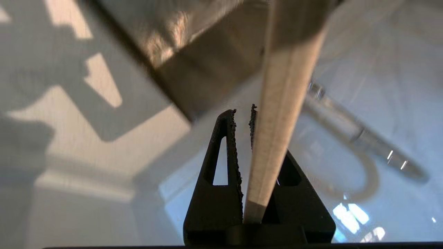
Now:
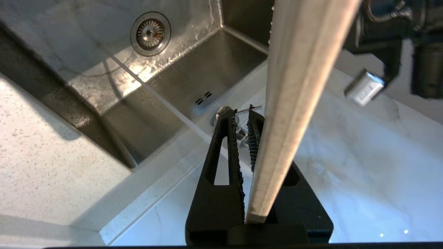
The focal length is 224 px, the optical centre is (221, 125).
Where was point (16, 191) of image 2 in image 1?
[84, 135]
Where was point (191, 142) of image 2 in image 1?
[252, 97]
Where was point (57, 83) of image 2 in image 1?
[114, 26]
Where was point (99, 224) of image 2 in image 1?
[159, 179]
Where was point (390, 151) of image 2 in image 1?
out of view
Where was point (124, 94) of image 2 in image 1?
[179, 43]
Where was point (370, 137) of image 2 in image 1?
out of view
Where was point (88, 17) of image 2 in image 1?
out of view
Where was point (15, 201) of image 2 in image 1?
[84, 146]
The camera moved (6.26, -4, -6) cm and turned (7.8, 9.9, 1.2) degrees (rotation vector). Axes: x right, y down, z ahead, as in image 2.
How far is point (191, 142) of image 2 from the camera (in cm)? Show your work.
Match in image 1: (252, 97)
Lens distortion: small
With the camera's turn undone = (252, 97) rotated by (-7.8, -9.9, -1.2) degrees = (213, 128)
Parallax in x = 213 - 191 = 22 px
Pixels from centre = 213 - 221 = -8 px
Depth = (focal length * move right - pixels from centre * move ahead) / parallax = (224 * 6.26 - (-8) * (-6)) / 22 = (1402.24 - 48) / 22 = 1354.24 / 22 = 61.6 cm
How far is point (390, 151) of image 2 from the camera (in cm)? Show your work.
Match in image 1: out of view, so can't triangulate
Estimated depth: about 58.6 cm
